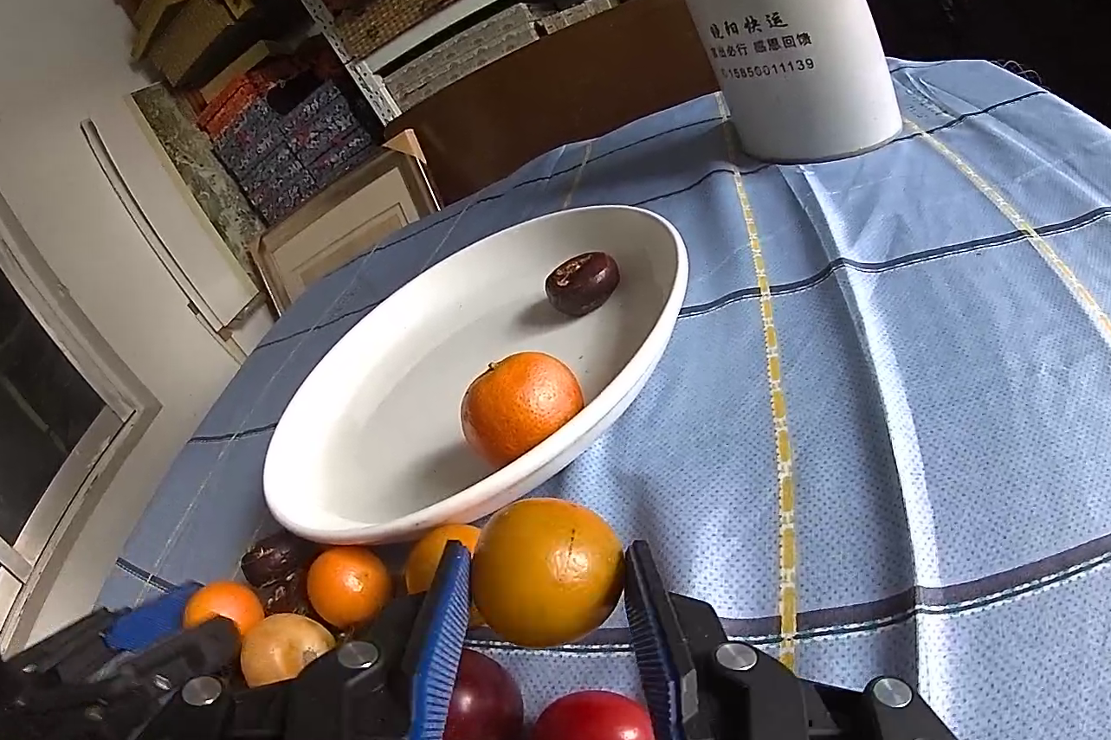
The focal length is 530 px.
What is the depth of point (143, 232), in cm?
110.0
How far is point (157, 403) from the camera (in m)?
1.150
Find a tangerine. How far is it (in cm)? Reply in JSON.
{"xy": [521, 404], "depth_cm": 18.4}
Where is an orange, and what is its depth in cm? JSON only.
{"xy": [547, 570], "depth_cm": 10.8}
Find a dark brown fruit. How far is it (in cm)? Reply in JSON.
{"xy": [583, 282], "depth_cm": 27.6}
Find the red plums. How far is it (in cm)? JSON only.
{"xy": [594, 739], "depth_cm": 11.3}
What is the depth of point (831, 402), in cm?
17.8
